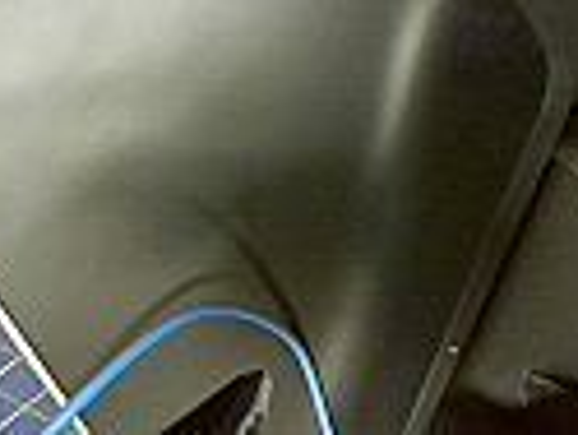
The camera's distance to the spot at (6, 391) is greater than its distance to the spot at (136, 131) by 15 inches.
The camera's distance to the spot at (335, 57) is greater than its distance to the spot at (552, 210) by 1 inch.
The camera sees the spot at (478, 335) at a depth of 6 inches.
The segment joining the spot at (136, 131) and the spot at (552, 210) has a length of 5 inches.
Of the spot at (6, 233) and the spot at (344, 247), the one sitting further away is the spot at (344, 247).
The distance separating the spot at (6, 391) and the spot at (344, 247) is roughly 21 inches.
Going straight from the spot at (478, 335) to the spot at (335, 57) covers 5 inches.
